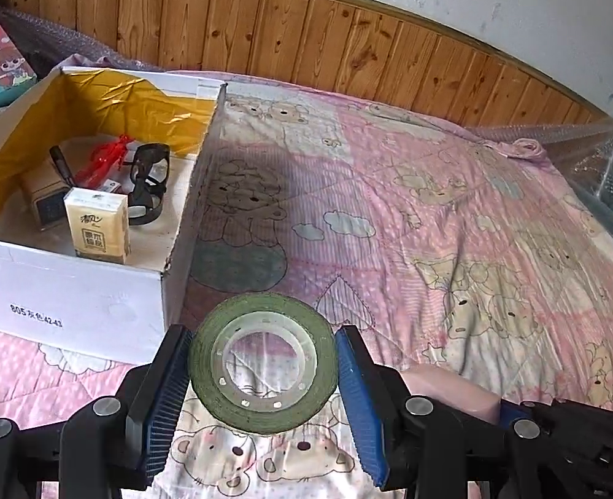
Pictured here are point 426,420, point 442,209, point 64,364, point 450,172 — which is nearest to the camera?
point 426,420

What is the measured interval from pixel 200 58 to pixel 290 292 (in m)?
0.538

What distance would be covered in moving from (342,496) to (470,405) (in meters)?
0.155

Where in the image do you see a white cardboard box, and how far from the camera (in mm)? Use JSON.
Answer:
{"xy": [48, 292], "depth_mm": 208}

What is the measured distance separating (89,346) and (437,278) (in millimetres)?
379

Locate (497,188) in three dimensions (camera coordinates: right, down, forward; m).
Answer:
(0.384, -0.115, 0.675)

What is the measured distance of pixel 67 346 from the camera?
25.7 centimetres

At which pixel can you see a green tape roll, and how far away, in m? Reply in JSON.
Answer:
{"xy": [262, 412], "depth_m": 0.108}

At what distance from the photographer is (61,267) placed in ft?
0.622

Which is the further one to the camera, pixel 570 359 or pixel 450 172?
pixel 450 172

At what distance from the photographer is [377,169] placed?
1.921 ft

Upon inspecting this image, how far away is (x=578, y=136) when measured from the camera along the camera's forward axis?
0.821 metres

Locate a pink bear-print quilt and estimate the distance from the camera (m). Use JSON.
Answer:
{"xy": [447, 200], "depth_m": 0.565}

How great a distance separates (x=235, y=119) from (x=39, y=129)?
1.050 ft

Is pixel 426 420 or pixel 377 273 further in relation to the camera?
pixel 377 273

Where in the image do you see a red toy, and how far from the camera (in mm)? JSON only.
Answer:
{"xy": [102, 163], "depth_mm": 398}

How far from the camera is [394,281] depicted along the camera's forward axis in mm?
420

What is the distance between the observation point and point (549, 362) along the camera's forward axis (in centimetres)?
39.0

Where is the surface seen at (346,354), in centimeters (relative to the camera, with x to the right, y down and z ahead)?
(1.2, 3.0, 10.6)

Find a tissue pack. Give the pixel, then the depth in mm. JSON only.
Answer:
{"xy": [96, 226], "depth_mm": 293}

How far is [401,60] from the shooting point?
0.695 meters

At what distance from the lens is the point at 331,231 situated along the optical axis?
1.482ft
